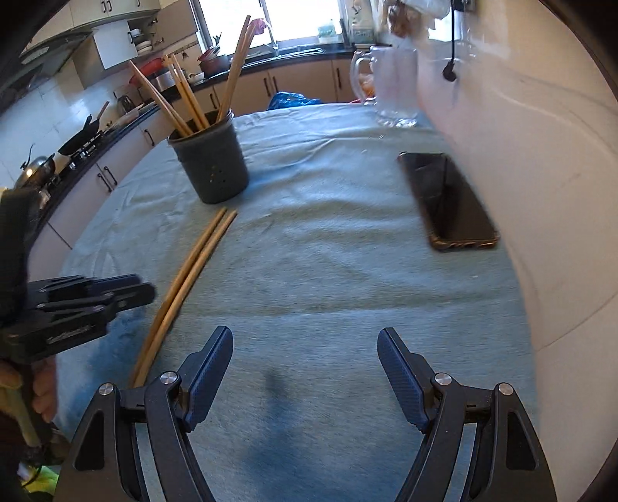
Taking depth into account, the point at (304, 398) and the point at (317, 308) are 7 cm apart.
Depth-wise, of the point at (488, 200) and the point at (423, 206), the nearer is the point at (423, 206).
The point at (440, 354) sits 14 cm from the camera.
